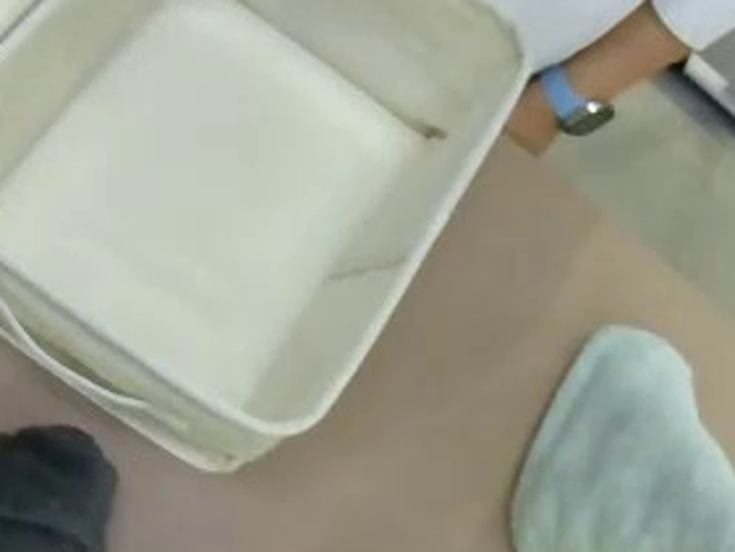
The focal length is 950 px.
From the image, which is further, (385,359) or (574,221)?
(574,221)

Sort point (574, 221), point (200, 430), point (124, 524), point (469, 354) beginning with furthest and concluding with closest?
point (574, 221) > point (469, 354) > point (124, 524) > point (200, 430)

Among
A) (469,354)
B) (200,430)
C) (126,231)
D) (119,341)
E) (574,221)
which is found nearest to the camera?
(119,341)

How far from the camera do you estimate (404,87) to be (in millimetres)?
606

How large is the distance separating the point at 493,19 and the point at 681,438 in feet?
0.85

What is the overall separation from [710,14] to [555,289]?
0.720ft

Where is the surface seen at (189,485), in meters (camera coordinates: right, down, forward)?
(-0.100, 0.117, 0.517)

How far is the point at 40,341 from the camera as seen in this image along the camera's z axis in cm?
45.1

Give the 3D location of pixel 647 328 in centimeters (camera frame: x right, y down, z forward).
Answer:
(20.2, 3.7, 66.5)

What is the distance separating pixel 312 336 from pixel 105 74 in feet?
0.69

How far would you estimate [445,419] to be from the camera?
1.925ft

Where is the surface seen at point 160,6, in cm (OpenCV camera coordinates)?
(-13.4, -17.6, 59.2)

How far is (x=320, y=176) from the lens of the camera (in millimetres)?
599

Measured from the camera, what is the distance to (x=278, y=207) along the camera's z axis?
583 mm

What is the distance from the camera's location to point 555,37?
0.65 meters

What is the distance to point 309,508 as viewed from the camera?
538 millimetres

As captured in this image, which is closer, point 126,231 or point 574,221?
point 126,231

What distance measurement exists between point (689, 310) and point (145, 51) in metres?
0.43

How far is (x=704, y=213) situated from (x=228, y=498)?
162.4 centimetres

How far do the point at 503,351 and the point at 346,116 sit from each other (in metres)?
0.19

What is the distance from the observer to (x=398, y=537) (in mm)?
552

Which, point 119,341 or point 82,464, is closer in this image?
point 119,341

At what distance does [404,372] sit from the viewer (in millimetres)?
585
